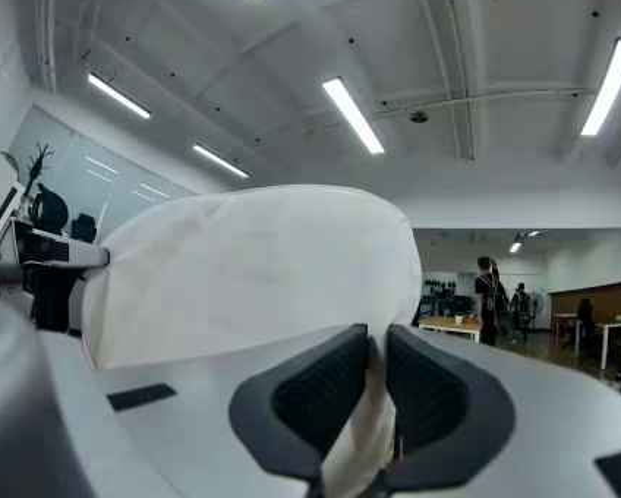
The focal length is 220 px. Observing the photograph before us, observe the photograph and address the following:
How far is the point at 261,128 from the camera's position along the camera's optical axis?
4.034 m

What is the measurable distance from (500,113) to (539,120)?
58.4 centimetres

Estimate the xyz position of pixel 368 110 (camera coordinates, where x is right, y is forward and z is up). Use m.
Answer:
(0.758, 2.792, 2.034)

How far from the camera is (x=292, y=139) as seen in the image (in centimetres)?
418.8

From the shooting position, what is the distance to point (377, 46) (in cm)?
178.0

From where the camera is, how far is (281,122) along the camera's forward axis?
3.728m

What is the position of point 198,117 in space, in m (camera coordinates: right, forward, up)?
(-2.270, 3.815, 2.364)

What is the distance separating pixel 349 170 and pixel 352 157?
303mm

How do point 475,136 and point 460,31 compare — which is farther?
point 475,136

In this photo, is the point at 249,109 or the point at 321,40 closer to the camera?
the point at 321,40

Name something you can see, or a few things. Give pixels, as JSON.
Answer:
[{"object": "cushion", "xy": [248, 268]}]

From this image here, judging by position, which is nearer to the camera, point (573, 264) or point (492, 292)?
point (492, 292)

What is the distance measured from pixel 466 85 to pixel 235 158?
4970mm

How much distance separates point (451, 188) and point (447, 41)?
6.800 feet

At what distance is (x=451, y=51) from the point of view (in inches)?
54.91

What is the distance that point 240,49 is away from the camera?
2.376m

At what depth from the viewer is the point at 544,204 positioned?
185.6cm

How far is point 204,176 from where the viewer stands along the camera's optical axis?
489.7cm
